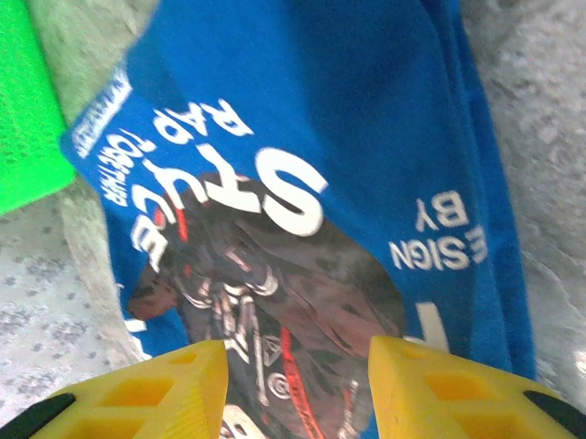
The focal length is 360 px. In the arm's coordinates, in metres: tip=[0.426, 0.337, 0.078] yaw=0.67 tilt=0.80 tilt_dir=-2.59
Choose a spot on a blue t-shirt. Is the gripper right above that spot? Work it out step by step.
Blue t-shirt: at (289, 159)
Where the gripper would land: (357, 312)
Gap right in the image ≈ -0.024 m
Gap up in the image ≈ 0.046 m
Image right, in the arm's axes = (cos(yaw), sin(yaw)) = (cos(0.67), sin(0.67)) = (0.784, 0.621)
Image up, in the arm's axes = (-sin(yaw), cos(yaw)) = (-0.621, 0.784)
Move = gap right × image right + gap up × image up = -0.024 × (0.784, 0.621) + 0.046 × (-0.621, 0.784) = (-0.047, 0.021) m
Goal = tip + move = (0.426, 0.337) + (-0.047, 0.021) = (0.379, 0.358) m
Distance to move = √((-0.047)² + 0.021²) = 0.051 m
Lined up (within 0.02 m)? 0.051 ≥ 0.02, so no
